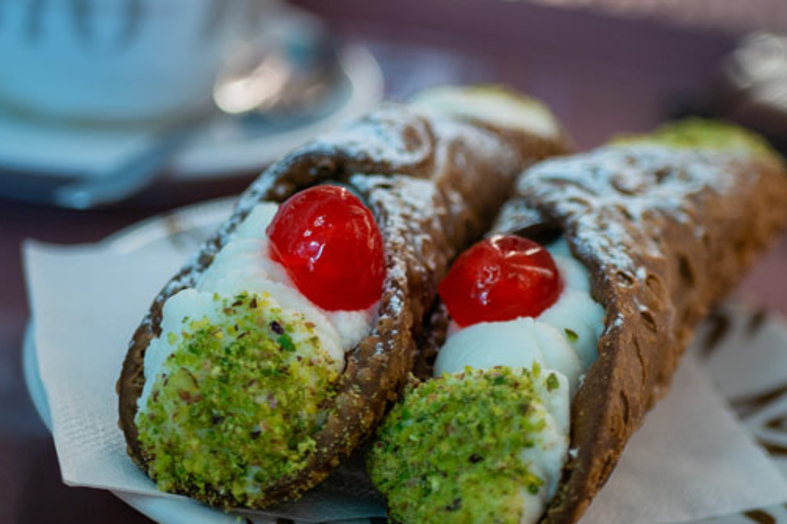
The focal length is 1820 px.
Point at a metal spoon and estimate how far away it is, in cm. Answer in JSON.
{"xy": [232, 100], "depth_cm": 52.8}
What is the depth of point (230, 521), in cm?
31.6
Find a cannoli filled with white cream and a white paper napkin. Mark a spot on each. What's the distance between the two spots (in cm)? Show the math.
Cannoli filled with white cream: at (318, 297), depth ≈ 33.6 cm
White paper napkin: at (124, 291), depth ≈ 37.7 cm
Difference in the image plane ≈ 4.3 cm
Depth difference = 37.7 - 33.6 = 4.1 cm
Distance = sqrt(difference in the image plane^2 + depth difference^2) = sqrt(4.3^2 + 4.1^2) = 5.9 cm
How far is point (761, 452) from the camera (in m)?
0.372
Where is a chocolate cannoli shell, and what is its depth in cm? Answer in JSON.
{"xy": [418, 251], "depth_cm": 35.2}
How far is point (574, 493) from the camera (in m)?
0.318
